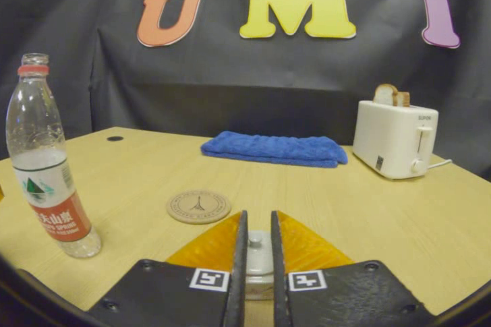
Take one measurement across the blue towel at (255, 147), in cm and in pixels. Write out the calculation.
Actual size: about 36.3 cm
Endpoints: (203, 144), (345, 153)
Size in pixels = sqrt((345 - 203)^2 + (153 - 144)^2) = 142 px
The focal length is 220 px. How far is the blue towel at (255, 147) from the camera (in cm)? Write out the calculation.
Distance = focal length * actual size / size in pixels = 220 * 36.3 / 142 = 56.2 cm
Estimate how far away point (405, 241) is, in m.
0.20
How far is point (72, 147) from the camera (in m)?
0.52
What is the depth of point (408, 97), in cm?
43.1
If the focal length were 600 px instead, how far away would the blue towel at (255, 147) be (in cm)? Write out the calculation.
Distance = focal length * actual size / size in pixels = 600 * 36.3 / 142 = 153.4 cm
